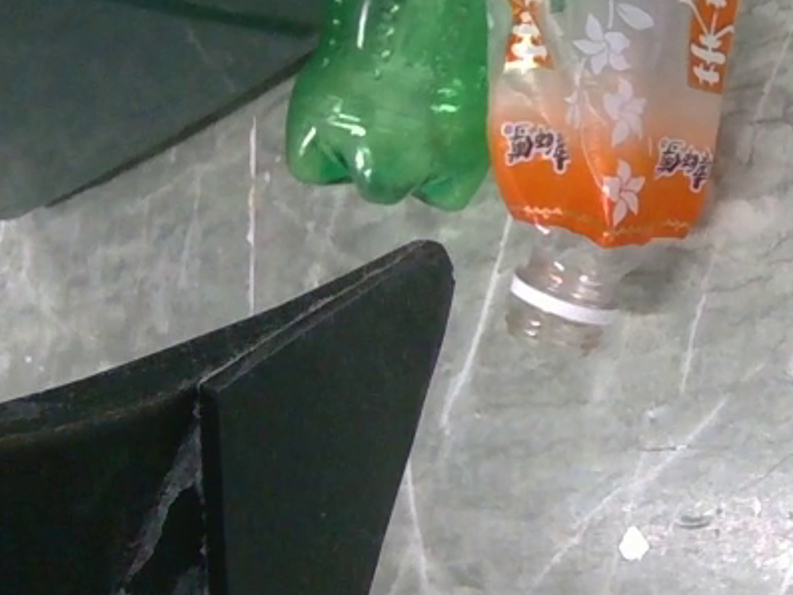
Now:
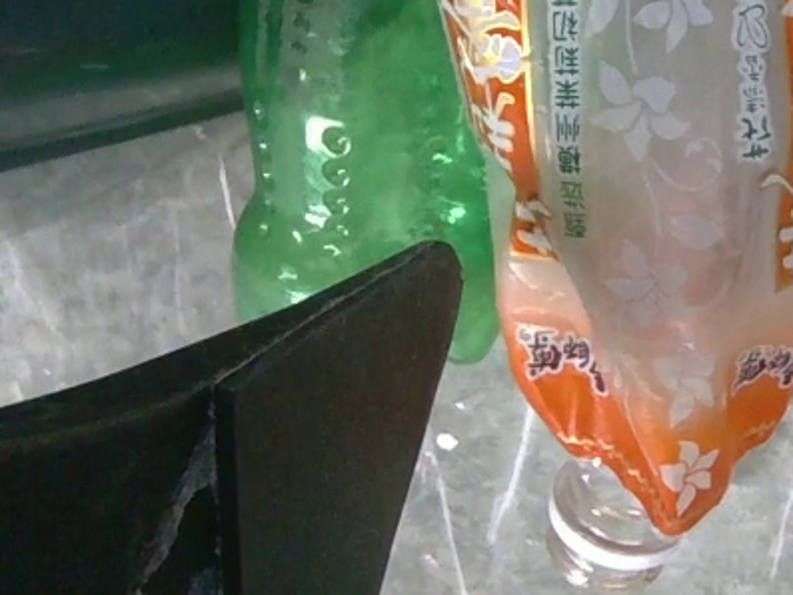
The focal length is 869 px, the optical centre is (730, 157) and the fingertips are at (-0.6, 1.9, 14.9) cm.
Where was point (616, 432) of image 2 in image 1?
[569, 196]
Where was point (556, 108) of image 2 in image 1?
out of view
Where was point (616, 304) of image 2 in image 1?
[580, 56]
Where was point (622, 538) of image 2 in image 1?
[570, 290]
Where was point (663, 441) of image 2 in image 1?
[606, 159]
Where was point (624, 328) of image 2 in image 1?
[584, 74]
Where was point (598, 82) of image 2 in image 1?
out of view
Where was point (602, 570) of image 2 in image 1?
[553, 319]
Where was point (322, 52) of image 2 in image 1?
out of view
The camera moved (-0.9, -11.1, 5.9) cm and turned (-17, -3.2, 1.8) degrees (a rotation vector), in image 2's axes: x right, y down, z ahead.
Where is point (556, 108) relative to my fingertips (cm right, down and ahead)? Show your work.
In image 1: out of view, so can't triangulate
Estimated depth ~ 13.8 cm
Right of the camera = (x - centre x) * depth / focal length = (556 - 730) * 13.8 / 869 = -2.8 cm
Down from the camera = (y - centre y) * depth / focal length = (108 - 157) * 13.8 / 869 = -0.8 cm
Offset = (right, down, depth) - fingertips = (-2.8, -0.8, 13.8) - (-0.6, 1.9, 14.9) = (-2.2, -2.7, -1.1) cm
Between the fingers? no
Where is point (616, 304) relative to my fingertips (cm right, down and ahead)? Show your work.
In image 1: (580, 56)
Lens distortion: small
Without the rotation = (580, 56) rotated by (17, 3.2, -1.8) degrees = (612, -216)
Parallax in y = -216 - 304 = -520 px
Pixels from centre = -216 - 157 = -373 px
Depth = (focal length * move down - pixels from centre * move ahead) / parallax = (869 * (-11.1) - (-373) * 5.9) / (-520) = (-9645.9 - (-2200.7)) / (-520) = -7445.2 / (-520) = 14.3 cm
Right of the camera = (x - centre x) * depth / focal length = (616 - 730) * 14.3 / 869 = -1.9 cm
Down from the camera = (y - centre y) * depth / focal length = (304 - 157) * 14.3 / 869 = 2.4 cm
Offset = (right, down, depth) - fingertips = (-1.9, 2.4, 14.3) - (-0.6, 1.9, 14.9) = (-1.3, 0.5, -0.6) cm
Between the fingers? yes
